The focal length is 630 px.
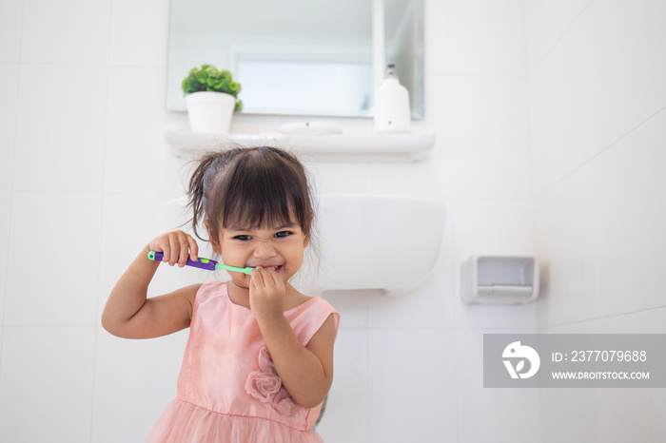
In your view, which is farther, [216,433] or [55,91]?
[55,91]

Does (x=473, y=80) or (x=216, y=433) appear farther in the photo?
(x=473, y=80)

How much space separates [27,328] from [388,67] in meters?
1.19

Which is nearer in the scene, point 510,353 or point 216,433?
point 216,433

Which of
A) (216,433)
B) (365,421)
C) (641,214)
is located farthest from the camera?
(365,421)

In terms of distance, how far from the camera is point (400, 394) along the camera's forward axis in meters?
1.66

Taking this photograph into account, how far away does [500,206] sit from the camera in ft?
5.85

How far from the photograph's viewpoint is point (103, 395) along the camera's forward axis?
163 cm

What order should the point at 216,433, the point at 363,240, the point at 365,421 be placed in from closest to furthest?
the point at 216,433 → the point at 363,240 → the point at 365,421

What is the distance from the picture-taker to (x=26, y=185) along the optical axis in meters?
1.72

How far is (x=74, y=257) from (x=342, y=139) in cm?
78

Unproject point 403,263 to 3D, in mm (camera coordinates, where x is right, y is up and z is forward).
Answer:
(158, -95, 1419)

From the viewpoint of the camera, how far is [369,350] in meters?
1.68

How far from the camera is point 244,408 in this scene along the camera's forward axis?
3.21ft

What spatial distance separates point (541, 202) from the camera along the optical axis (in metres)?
1.71

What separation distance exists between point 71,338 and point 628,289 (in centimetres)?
133

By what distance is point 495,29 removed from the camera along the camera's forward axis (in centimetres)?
188

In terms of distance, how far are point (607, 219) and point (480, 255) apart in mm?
391

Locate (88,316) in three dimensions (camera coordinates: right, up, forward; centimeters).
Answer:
(-64, -25, 166)

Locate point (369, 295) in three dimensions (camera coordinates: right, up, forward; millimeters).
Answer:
(98, -198, 1701)

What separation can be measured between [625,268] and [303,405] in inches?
27.4

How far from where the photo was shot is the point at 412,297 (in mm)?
1714

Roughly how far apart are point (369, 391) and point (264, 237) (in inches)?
33.1
